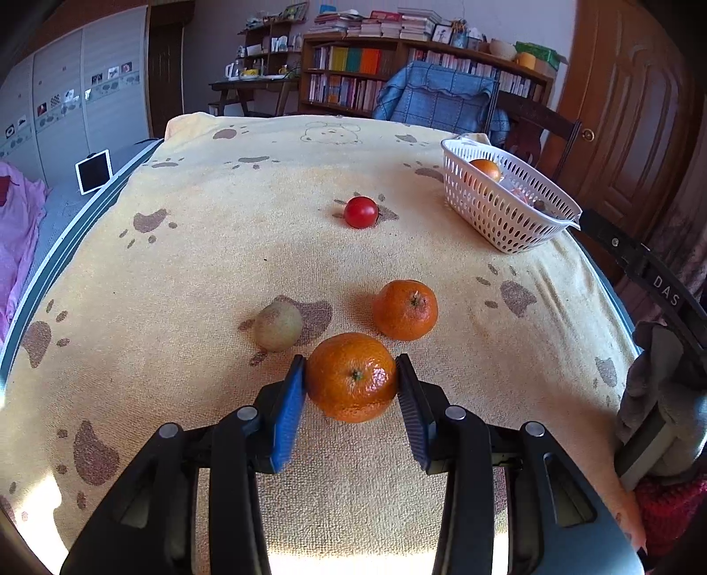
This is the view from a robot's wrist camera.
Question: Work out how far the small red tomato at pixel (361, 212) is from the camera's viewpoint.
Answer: Estimated at 23.2cm.

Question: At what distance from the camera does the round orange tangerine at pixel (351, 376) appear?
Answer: It's 10.2cm away.

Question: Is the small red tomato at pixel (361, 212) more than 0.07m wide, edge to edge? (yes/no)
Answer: no

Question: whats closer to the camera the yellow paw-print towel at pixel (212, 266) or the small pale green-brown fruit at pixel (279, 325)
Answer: The small pale green-brown fruit sits closer.

